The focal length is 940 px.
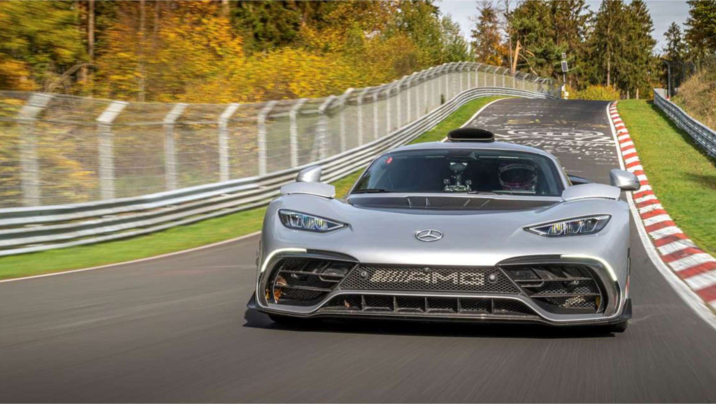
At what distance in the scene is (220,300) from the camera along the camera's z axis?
7.56 metres

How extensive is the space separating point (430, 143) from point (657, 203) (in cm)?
1082

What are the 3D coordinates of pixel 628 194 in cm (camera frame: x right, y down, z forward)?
(562, -16, 1952)

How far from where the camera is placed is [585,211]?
575 cm

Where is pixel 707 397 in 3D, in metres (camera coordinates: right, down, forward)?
(1.66, 0.93, 4.45)

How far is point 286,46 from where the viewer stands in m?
44.6

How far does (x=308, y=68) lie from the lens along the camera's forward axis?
1346 inches

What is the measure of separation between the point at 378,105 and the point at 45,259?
17.1m

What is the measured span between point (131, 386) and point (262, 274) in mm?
1311

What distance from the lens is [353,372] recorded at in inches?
192

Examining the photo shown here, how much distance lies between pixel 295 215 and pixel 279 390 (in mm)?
1580

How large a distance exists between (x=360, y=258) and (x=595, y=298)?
1403 mm

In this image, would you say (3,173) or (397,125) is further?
(397,125)

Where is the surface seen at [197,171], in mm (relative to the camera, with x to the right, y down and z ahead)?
(-2837, -544, 16562)

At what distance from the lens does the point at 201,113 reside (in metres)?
17.0

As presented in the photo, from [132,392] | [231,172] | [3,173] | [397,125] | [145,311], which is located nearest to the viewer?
[132,392]

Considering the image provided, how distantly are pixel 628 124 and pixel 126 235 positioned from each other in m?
27.7

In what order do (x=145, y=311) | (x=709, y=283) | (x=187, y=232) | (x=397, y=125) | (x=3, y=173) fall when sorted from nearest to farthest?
(x=145, y=311)
(x=709, y=283)
(x=3, y=173)
(x=187, y=232)
(x=397, y=125)

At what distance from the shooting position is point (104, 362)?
5168 mm

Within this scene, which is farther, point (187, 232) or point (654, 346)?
point (187, 232)

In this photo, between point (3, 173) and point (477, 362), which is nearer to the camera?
point (477, 362)

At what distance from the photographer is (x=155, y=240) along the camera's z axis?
44.8 ft

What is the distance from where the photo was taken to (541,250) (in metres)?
5.35
